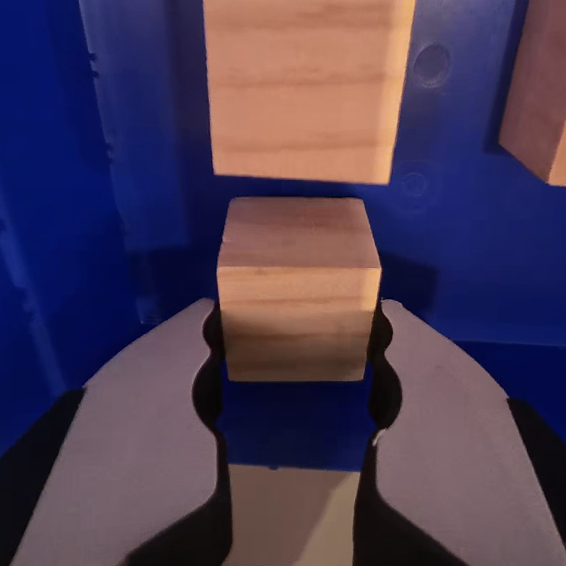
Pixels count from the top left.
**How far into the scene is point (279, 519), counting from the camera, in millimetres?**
232 millimetres.

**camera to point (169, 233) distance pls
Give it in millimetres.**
161 millimetres.

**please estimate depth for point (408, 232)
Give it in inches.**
6.1 inches.

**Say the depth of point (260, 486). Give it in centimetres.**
22.1 centimetres.

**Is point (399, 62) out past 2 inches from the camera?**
Yes.

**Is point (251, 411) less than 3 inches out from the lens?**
No.

